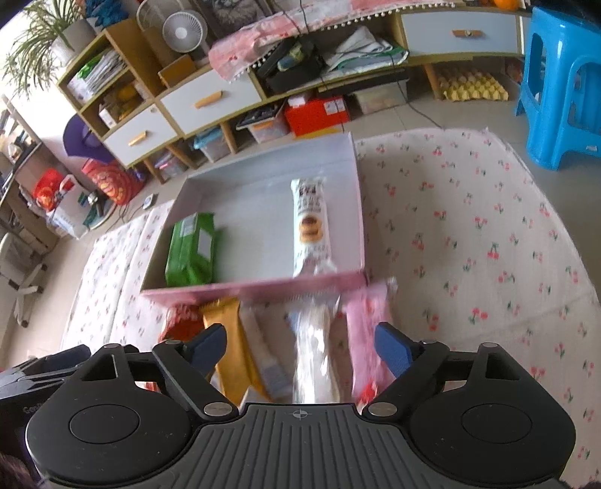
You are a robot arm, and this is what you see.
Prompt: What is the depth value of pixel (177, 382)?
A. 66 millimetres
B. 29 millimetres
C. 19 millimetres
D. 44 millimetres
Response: A

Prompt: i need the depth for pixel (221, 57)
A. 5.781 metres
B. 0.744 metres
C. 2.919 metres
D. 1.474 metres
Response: B

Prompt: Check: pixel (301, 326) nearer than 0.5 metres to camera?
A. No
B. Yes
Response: B

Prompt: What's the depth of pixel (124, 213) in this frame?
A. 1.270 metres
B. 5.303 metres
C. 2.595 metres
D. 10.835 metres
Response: A

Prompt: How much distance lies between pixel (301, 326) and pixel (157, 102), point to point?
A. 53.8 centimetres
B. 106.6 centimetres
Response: B

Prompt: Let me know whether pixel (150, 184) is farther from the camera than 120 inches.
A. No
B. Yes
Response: A

